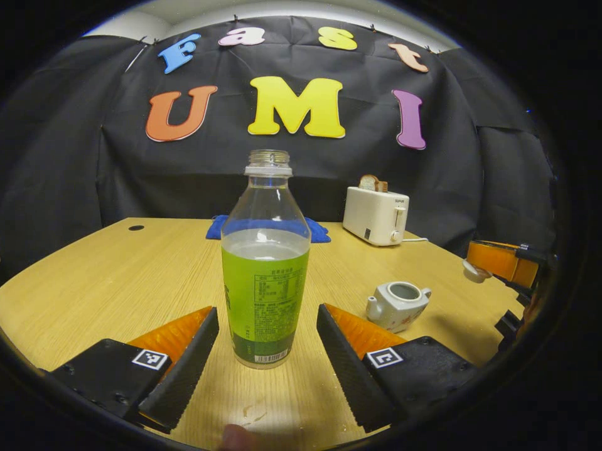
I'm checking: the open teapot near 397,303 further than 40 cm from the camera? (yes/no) no
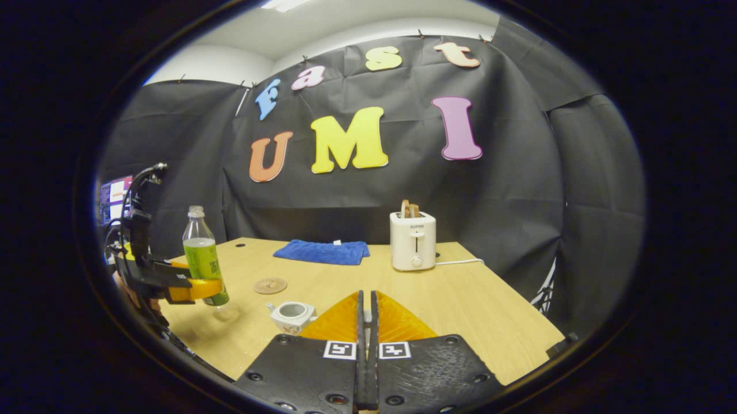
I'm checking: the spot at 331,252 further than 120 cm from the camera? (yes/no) no
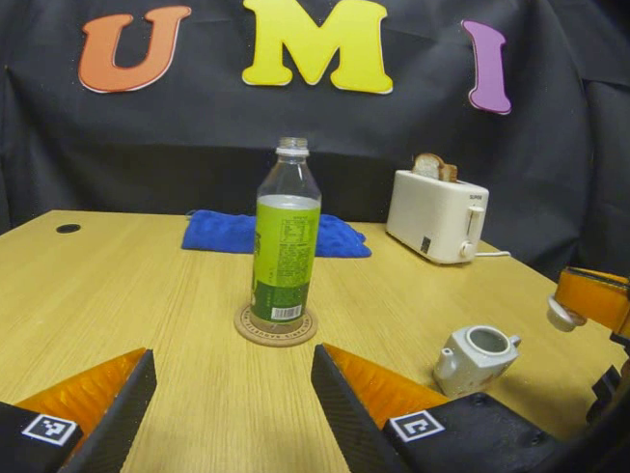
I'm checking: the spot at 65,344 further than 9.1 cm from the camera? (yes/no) yes
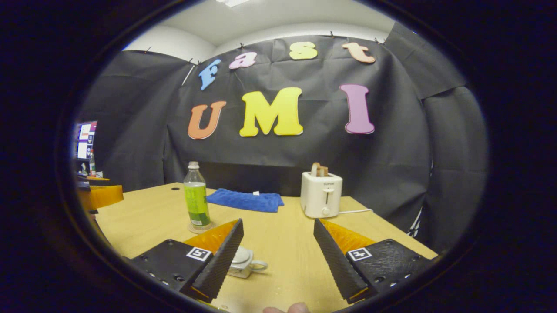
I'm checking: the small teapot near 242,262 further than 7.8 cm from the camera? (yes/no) yes
